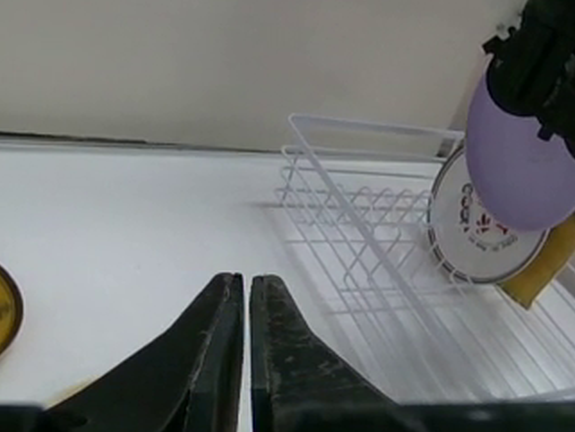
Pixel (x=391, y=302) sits 75.8 cm from the camera.
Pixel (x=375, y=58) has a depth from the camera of 96.1 cm.
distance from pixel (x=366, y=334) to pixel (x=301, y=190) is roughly 23.7 cm
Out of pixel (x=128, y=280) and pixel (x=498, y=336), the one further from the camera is pixel (x=498, y=336).
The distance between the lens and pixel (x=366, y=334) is 70.1 cm.
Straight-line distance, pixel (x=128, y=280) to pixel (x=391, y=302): 28.6 cm.
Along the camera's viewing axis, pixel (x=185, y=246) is 70.6 cm out.
